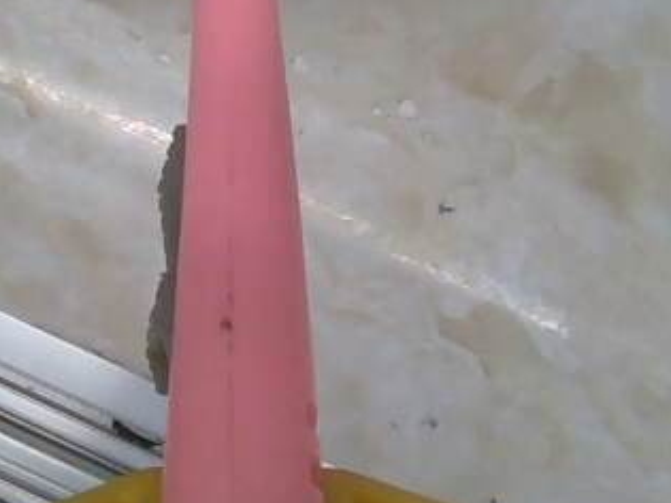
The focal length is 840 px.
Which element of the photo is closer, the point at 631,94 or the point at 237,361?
the point at 237,361

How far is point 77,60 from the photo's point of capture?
331mm

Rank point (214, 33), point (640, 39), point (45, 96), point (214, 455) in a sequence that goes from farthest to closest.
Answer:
point (640, 39) > point (45, 96) > point (214, 33) > point (214, 455)

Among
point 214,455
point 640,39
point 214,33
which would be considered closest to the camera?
point 214,455

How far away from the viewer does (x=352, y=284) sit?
1.141 ft

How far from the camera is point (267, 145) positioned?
97 mm

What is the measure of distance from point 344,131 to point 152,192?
82 millimetres

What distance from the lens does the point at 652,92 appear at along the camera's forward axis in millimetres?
357

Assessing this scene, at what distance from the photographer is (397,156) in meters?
0.35

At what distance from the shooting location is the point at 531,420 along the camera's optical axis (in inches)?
14.10

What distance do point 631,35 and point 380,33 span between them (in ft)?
0.34

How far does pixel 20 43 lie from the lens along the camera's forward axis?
1.077ft

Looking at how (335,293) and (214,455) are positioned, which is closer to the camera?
(214,455)

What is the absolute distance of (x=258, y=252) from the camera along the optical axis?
3.48 inches

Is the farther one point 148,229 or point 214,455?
point 148,229

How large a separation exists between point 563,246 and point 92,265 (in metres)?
0.19

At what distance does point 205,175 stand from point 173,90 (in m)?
0.25

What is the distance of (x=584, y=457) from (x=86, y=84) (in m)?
0.26

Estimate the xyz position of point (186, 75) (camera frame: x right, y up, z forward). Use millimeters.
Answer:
(-61, 72, 336)

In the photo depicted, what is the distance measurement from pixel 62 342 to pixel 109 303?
0.03 metres

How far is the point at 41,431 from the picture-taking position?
0.33 meters

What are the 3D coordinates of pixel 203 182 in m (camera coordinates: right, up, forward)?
(-0.015, 0.008, 0.094)

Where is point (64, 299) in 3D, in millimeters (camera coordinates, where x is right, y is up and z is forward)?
(-111, -20, 336)
